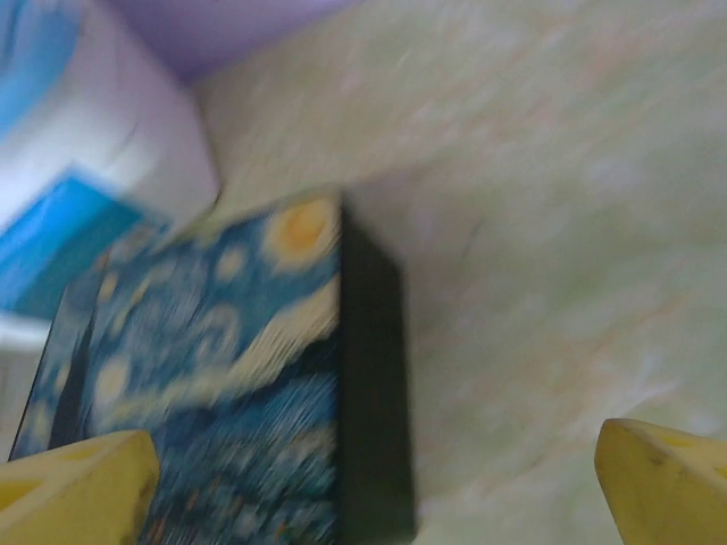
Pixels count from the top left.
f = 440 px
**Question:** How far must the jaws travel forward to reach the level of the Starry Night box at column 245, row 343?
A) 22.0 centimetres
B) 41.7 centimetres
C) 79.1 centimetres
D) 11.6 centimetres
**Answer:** D)

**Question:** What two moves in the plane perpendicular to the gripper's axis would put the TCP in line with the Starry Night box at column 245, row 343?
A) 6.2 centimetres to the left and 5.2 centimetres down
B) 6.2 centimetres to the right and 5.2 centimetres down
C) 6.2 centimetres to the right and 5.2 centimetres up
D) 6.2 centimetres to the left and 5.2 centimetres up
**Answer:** A)

